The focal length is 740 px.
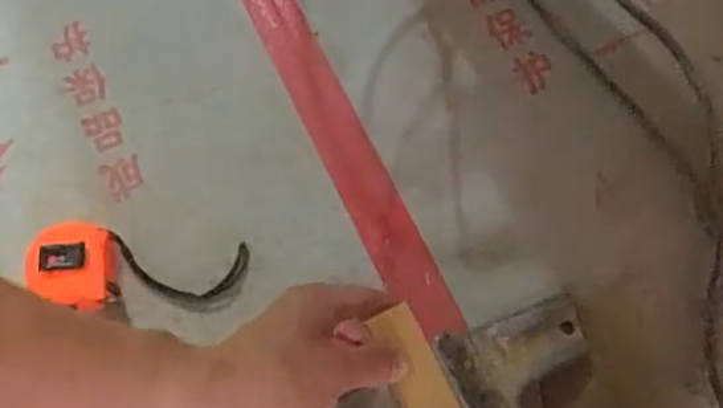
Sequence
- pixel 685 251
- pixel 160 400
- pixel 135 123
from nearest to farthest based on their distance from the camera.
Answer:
pixel 160 400 → pixel 685 251 → pixel 135 123

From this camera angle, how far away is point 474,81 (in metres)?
0.632

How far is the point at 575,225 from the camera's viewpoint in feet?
1.895

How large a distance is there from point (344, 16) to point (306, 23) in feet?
0.112

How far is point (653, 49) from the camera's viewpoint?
639 millimetres

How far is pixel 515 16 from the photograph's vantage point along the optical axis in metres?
0.649

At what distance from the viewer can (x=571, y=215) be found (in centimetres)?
58.1

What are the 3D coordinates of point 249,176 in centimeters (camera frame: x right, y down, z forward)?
(-9.3, -2.3, 61.3)

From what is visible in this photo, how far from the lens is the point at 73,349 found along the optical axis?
0.320 m

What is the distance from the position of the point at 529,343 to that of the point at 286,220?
212mm

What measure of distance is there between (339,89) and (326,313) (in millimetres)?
243

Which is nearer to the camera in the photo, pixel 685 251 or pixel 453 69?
pixel 685 251

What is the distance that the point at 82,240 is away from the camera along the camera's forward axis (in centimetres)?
54.8

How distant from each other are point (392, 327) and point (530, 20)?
0.334 m

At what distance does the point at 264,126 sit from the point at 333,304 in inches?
9.02

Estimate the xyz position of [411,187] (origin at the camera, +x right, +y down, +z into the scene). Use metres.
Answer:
(0.040, -0.013, 0.591)

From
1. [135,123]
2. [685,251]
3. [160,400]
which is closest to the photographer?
[160,400]

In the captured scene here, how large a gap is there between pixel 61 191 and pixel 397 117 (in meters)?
0.282

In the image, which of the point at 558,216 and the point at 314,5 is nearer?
the point at 558,216

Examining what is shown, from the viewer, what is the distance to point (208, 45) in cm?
64.7

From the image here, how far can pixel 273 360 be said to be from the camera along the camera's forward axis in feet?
1.240

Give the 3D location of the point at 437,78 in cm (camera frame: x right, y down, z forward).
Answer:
(6.5, -10.7, 63.1)

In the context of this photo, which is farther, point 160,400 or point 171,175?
point 171,175
